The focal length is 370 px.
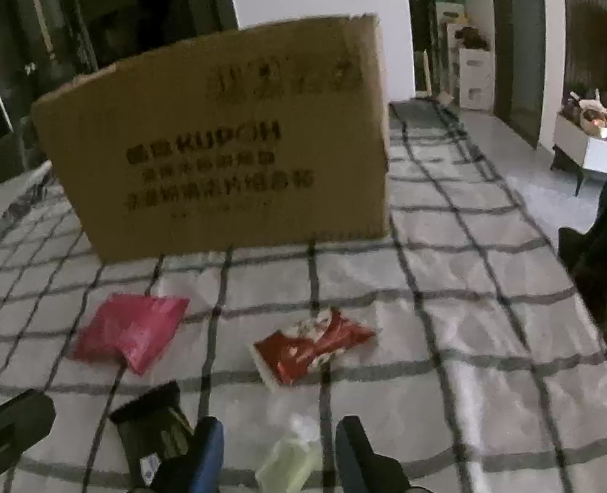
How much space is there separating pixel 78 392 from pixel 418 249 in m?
0.237

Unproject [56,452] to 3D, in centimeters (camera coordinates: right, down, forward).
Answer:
(-13.4, 10.4, 14.6)

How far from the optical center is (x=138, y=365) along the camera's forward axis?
0.586ft

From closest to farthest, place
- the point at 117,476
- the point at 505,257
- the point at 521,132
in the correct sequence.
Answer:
the point at 117,476 < the point at 505,257 < the point at 521,132

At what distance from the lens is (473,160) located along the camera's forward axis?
1.178ft

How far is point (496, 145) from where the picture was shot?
2334 millimetres

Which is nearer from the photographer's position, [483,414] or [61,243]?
[483,414]

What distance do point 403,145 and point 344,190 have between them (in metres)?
0.214

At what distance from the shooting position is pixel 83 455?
14.5cm

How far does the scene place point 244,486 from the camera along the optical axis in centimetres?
13.1

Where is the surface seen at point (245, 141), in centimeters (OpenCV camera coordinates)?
(-3.3, -6.4, 21.8)

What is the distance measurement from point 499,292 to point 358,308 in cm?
9.0

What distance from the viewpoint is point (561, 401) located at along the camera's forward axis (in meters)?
0.139

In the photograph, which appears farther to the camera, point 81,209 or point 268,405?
point 81,209

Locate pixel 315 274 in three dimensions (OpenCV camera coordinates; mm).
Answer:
(8, 18, 238)

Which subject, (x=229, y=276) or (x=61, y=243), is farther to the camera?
(x=61, y=243)

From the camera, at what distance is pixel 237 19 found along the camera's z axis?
1162 millimetres

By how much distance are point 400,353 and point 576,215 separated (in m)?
1.977

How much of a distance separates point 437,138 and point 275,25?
301 millimetres

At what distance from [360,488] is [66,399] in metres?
0.186

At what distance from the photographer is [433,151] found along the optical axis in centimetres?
39.2

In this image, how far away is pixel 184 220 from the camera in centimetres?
25.7

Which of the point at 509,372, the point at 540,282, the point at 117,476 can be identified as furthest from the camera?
the point at 540,282
